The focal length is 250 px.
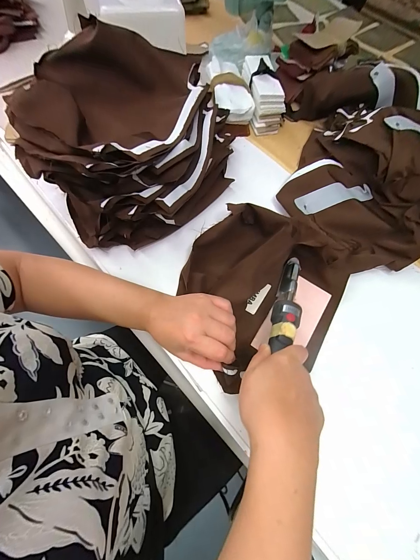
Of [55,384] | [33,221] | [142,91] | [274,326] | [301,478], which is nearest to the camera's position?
[301,478]

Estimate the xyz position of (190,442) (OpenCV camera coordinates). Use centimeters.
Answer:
(-4.5, 37.0, 56.1)

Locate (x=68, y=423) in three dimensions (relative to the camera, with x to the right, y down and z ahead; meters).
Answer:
(-0.133, 0.136, 0.233)

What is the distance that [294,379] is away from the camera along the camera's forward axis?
0.237m

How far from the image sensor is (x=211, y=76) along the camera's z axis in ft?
1.785

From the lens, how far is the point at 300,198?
43.1 cm

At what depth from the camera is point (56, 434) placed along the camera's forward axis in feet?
0.709

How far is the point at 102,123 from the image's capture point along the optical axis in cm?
45.7

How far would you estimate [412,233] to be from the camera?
15.67 inches

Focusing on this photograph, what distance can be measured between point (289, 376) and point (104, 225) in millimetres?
320

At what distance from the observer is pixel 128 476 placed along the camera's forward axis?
0.252m

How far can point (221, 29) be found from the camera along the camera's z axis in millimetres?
732

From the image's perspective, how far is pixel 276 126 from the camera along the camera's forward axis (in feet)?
1.809

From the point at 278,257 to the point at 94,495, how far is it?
12.48 inches

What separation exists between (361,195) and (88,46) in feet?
1.721

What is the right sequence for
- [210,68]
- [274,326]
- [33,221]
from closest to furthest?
[274,326] < [210,68] < [33,221]

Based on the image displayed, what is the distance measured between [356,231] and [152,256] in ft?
1.177

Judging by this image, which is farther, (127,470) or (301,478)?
(127,470)

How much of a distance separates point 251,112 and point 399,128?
0.907ft

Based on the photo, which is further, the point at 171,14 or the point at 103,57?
the point at 171,14

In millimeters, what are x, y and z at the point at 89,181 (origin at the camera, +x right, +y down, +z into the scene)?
(-169, -138, 344)

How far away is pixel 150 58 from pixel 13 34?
0.549m

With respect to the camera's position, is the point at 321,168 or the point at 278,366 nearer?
the point at 278,366
